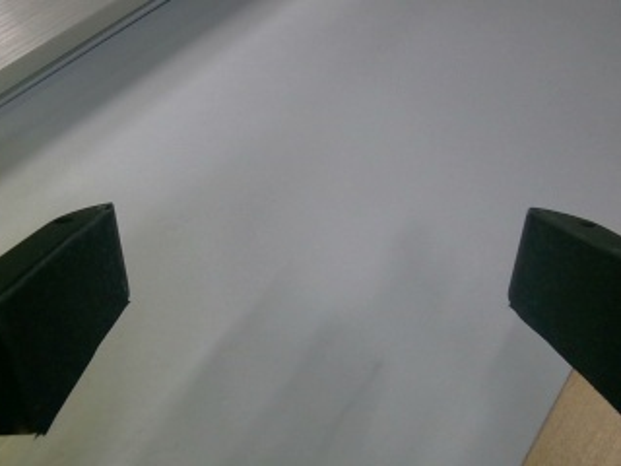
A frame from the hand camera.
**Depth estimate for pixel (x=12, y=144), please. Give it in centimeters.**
18.1 cm

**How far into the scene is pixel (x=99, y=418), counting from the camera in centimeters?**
12.3 cm

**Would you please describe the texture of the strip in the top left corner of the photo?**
The strip has fine parallel lines, giving it a brushed look.

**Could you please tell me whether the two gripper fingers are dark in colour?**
Yes, they are dark.

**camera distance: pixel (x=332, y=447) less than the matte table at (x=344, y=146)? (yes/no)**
yes

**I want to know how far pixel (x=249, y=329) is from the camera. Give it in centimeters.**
13.7 cm

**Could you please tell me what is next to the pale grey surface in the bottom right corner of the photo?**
A tan, wood-like surface is next to the pale grey surface there.

